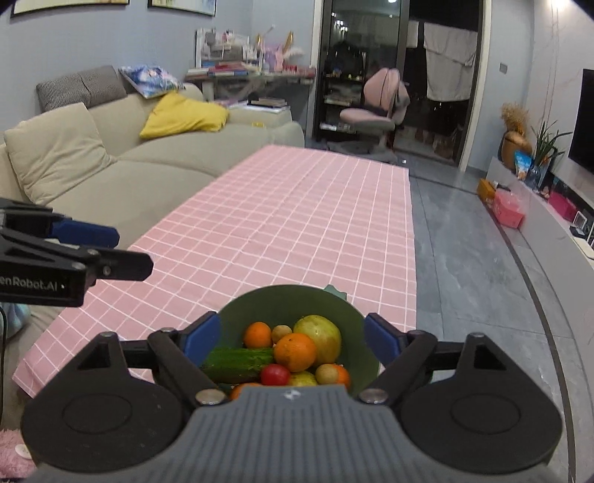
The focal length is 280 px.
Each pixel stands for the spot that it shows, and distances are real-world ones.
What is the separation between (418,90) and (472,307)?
116.39 inches

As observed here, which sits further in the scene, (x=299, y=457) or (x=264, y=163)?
(x=264, y=163)

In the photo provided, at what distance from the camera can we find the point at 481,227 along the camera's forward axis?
1546 mm

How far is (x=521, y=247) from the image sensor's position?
1372 millimetres

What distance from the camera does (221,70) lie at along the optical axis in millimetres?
1600

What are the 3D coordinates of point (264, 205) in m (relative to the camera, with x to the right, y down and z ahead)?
(-0.074, -0.116, 0.702)

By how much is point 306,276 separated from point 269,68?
2.585 meters

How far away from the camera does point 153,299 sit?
0.426m

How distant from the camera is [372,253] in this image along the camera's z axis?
0.564 m

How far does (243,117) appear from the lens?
5.028ft

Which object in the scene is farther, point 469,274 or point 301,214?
point 469,274

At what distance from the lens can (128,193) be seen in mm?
735

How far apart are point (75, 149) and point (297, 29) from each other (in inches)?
98.88

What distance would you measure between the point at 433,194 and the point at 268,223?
67.88 inches

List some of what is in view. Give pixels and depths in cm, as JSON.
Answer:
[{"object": "green bowl", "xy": [286, 301], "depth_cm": 36.3}]

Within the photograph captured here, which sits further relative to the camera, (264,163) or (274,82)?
(274,82)

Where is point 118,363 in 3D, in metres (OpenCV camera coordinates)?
(-0.049, 0.032, 0.063)

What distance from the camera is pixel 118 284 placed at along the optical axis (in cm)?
44.5
